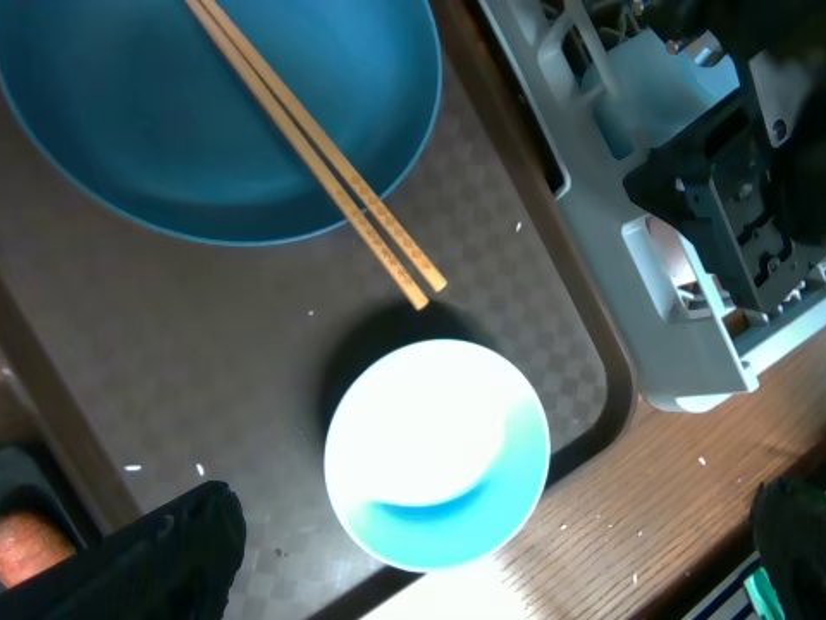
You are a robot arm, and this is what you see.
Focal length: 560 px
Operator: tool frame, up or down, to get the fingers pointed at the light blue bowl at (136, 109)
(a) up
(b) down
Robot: (a)
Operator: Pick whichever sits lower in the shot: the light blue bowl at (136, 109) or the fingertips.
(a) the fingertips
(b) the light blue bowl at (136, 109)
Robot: (a)
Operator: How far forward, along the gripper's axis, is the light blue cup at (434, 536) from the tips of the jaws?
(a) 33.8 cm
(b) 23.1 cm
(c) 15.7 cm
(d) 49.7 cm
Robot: (c)
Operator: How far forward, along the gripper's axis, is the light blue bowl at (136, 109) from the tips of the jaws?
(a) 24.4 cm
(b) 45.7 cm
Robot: (a)
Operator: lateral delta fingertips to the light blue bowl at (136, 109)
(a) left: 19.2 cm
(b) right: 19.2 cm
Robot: (a)
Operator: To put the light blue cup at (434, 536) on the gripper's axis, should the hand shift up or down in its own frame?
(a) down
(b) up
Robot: (a)
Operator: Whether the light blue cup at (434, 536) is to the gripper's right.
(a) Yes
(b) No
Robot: (b)
